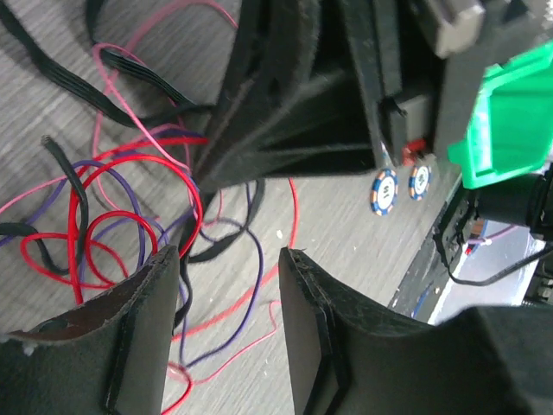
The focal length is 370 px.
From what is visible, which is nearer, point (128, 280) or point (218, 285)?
point (128, 280)

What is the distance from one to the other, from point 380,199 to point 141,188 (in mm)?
218

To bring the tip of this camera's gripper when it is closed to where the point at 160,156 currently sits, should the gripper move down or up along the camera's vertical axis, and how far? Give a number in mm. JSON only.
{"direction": "up", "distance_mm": 43}

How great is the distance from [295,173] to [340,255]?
155 mm

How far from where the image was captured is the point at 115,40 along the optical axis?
5.70 inches

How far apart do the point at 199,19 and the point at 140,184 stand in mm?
81

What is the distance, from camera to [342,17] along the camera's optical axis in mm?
78

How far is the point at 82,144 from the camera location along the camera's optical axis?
14.3 centimetres

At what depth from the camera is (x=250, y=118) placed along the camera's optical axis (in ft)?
0.40

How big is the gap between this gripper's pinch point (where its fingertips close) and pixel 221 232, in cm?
6.0

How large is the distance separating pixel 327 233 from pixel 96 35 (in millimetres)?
200

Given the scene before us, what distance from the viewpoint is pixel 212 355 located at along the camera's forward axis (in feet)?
0.72

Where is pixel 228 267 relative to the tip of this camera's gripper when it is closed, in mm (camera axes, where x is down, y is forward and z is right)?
(16, 68, -11)

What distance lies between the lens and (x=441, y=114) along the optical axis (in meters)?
0.11

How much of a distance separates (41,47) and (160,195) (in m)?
0.08

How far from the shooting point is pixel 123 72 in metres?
0.15

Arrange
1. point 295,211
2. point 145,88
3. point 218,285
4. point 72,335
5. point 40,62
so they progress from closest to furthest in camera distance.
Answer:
point 72,335
point 40,62
point 145,88
point 218,285
point 295,211

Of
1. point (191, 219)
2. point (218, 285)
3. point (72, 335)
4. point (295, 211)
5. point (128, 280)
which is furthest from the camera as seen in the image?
point (295, 211)

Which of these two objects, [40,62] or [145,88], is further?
[145,88]

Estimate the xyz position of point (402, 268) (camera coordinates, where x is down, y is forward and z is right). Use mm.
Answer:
(62, 393, 127)

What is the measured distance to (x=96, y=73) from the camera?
0.14 metres

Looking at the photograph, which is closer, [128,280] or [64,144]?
[128,280]

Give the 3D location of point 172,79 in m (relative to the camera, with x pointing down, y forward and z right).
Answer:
(-0.059, 0.166, -0.048)

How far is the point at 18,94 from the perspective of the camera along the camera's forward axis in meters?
0.12

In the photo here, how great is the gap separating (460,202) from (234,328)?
333mm

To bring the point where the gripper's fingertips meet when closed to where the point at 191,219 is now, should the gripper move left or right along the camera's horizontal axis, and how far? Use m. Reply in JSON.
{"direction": "left", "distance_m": 0.027}

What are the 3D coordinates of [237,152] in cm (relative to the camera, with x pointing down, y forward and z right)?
(-2.1, 14.1, -1.5)
